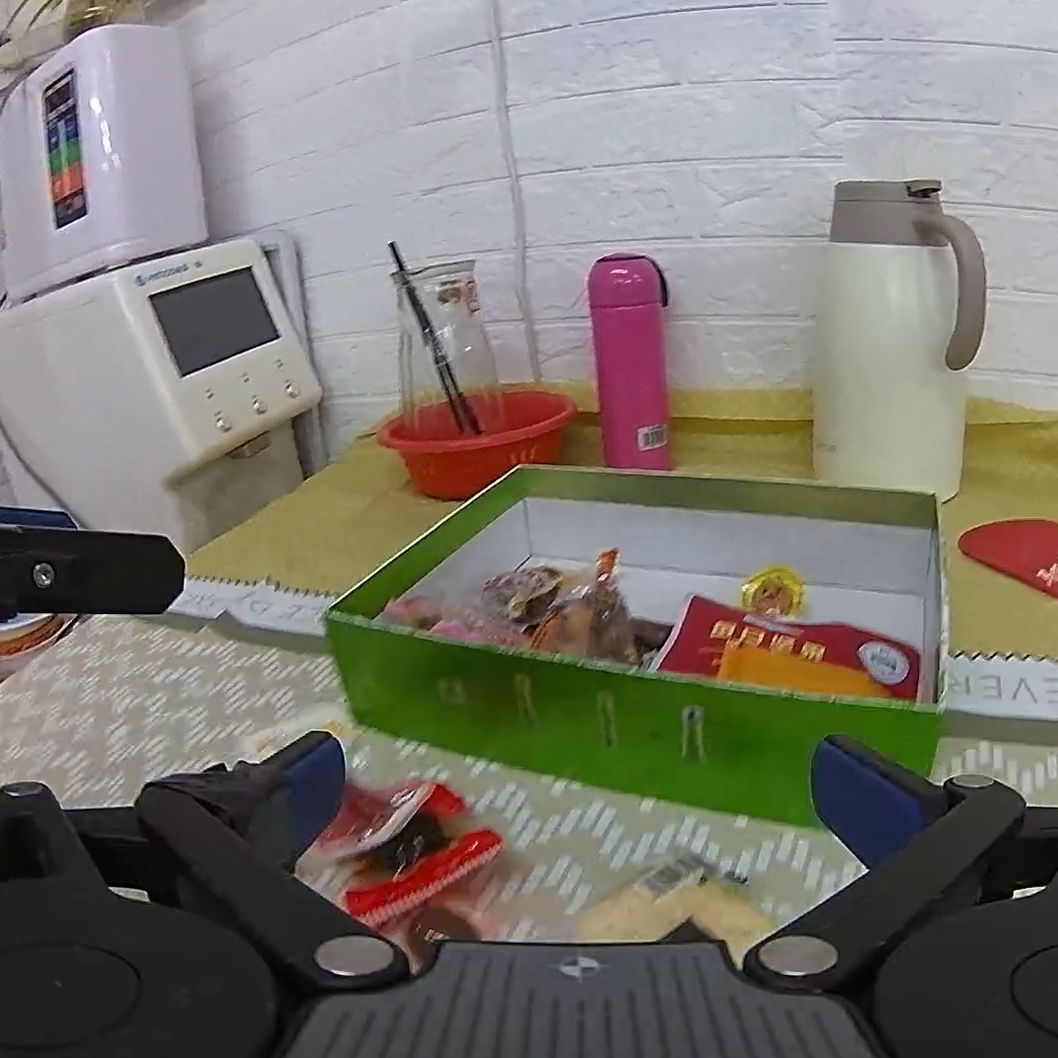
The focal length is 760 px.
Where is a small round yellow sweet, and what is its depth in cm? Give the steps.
Position in the image: (770, 591)
Edge pixels: (738, 592), (805, 592)
Apparent size = 805 - 738 = 67 px
Real size: about 3.9 cm
Depth = focal length * real size / apparent size = 760 * 3.9 / 67 = 44.2 cm
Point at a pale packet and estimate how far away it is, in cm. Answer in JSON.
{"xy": [680, 906], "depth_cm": 24.0}
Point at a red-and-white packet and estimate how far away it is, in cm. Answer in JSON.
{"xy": [417, 865], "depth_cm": 27.2}
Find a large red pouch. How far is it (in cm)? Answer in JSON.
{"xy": [792, 649], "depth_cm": 34.5}
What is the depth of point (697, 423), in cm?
71.7
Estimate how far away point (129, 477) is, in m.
0.717
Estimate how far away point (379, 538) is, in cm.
60.5
